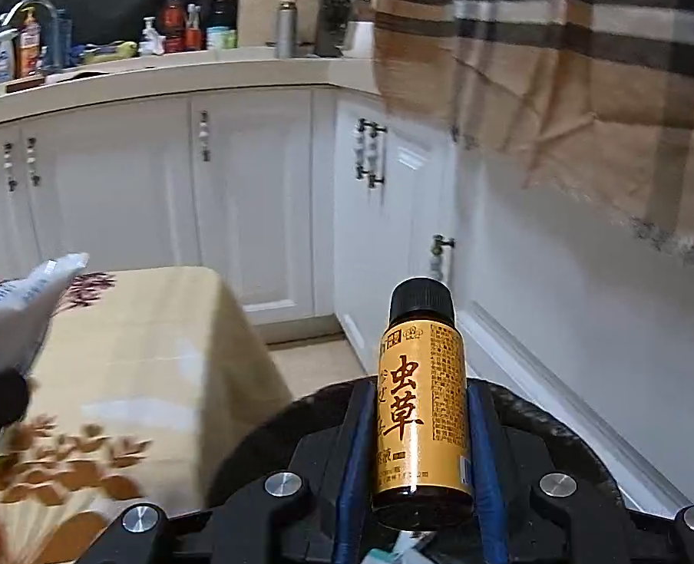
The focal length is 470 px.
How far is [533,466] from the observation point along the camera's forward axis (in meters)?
0.081

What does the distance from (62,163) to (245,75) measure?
485 millimetres

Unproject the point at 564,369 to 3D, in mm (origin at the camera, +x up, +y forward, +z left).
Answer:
(-87, 422, -210)

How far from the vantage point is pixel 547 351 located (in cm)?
44.5

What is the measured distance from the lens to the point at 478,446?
0.091m

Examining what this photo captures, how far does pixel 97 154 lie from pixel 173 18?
2.362 ft

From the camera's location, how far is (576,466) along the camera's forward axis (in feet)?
0.961

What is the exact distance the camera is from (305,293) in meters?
1.315

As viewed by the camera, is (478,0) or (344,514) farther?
(478,0)

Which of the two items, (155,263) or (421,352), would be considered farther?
(155,263)

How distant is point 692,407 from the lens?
27.4cm

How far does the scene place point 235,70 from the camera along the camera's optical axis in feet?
3.200

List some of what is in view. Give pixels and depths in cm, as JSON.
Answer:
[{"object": "bin", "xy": [269, 452], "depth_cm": 33.0}, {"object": "yellow label", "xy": [418, 406], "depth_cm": 10.2}]

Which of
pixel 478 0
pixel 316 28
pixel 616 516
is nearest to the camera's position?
pixel 616 516

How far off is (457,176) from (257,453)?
42.0 cm

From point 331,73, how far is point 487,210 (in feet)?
2.174

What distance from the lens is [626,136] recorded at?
25.3 centimetres

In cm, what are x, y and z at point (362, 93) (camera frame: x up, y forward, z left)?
(37.3, 88.8, -2.3)
